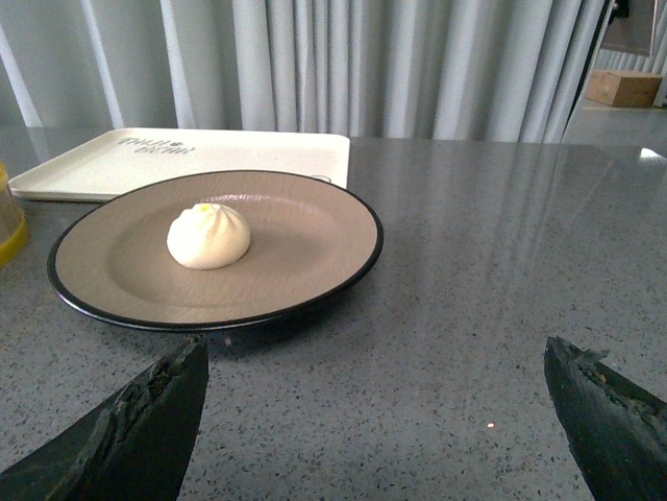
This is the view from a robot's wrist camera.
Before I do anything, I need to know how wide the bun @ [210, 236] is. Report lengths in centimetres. 6.0cm.
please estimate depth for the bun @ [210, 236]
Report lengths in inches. 11.4in.
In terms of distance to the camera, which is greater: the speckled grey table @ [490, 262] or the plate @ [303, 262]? The speckled grey table.
